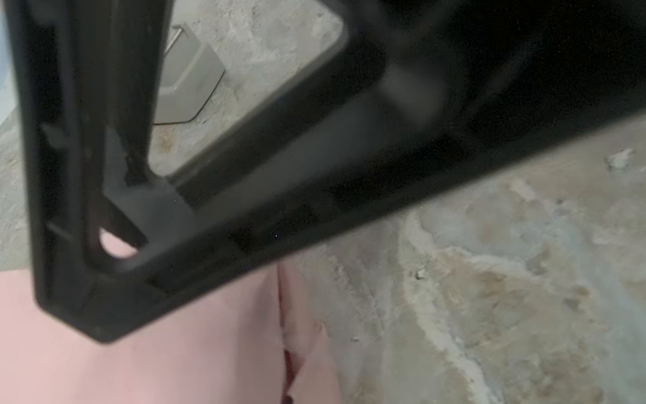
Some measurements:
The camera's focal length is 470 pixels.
1. Let me know how far beyond the spot at 464,342 the spot at 228,50 sits along the viewing direction.
It's 7.1 in deeper.
2. If I'm looking through this camera, how far away is the spot at 644,334?
I'd say 6.2 in.
3. Determine whether the spot at 345,373 is located at a distance greater than 9.1 in from the camera. Reply YES or NO.
NO
4. Give me the depth of the spot at 572,218.
Roughly 7.3 in from the viewpoint.
5. I'd like the distance from the camera to the spot at 607,240.
About 7.0 in from the camera.
6. Distance from the spot at 228,50 to the spot at 572,218?
I get 9.9 in.
7. What's the depth to the spot at 572,303?
6.6 in, roughly.
